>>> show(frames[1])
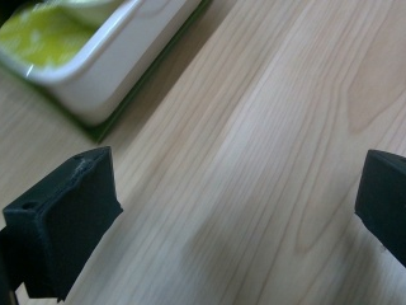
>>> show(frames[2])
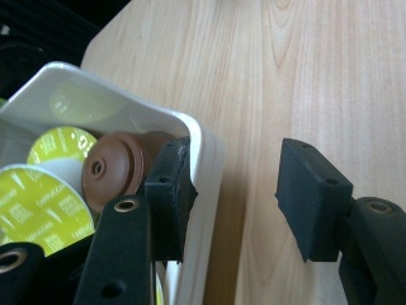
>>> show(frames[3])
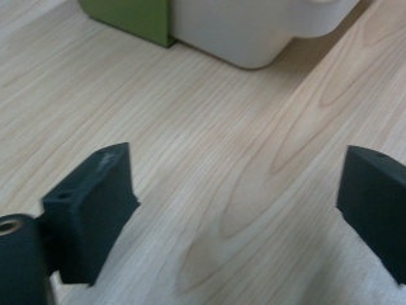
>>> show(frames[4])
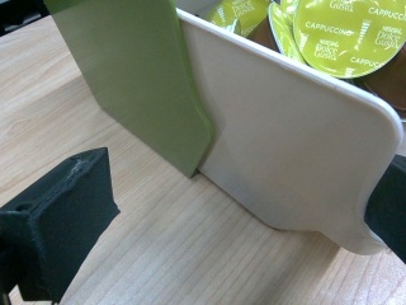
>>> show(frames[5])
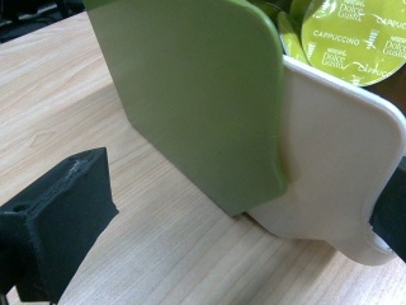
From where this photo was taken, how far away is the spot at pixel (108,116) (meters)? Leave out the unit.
0.241
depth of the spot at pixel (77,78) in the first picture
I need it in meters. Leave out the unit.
0.101
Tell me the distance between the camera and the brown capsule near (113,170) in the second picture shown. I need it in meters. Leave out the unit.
0.119
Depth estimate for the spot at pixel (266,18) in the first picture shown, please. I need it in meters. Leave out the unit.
0.171
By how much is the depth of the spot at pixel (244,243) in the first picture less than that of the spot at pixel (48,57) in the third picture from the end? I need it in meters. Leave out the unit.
0.129
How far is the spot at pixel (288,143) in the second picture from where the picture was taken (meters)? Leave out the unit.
0.096
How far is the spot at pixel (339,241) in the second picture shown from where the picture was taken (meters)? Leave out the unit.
0.074
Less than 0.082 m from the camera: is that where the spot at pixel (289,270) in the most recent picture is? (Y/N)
N
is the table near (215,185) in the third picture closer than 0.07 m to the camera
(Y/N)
N
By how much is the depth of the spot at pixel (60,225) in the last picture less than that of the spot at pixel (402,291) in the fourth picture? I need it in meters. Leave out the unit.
0.065
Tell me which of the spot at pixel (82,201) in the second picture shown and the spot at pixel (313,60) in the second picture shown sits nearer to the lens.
spot at pixel (82,201) in the second picture shown
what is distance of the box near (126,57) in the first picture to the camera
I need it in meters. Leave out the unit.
0.115
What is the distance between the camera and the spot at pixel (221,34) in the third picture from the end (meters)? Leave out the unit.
0.168
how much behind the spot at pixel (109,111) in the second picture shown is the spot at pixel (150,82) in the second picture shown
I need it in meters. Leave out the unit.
0.173
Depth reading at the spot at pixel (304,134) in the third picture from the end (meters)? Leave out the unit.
0.145
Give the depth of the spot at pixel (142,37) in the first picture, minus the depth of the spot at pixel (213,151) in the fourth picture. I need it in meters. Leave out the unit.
-0.030
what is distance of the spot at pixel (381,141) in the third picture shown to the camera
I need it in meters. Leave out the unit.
0.134
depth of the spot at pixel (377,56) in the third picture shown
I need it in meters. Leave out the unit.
0.167
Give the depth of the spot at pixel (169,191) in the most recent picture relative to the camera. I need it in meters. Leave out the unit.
0.190
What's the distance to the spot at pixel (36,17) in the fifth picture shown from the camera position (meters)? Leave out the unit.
1.675
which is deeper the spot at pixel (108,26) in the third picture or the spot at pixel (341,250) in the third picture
spot at pixel (108,26) in the third picture
